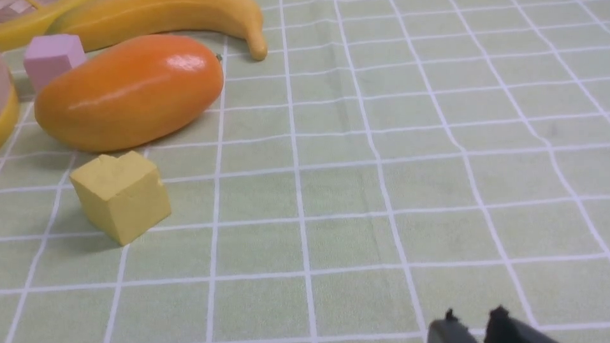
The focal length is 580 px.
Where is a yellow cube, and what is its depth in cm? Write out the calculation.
Location: (117, 182)
Opposite edges: (101, 155), (144, 232)
Span in pixels = √((144 - 101)² + (232 - 155)²) = 88 px
Physical span ≈ 4.9 cm
Depth = focal length · physical span / span in pixels = 580 · 4.9 / 88 = 32.3 cm
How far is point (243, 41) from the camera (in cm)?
47.9
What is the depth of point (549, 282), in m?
0.275
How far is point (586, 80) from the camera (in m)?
0.393
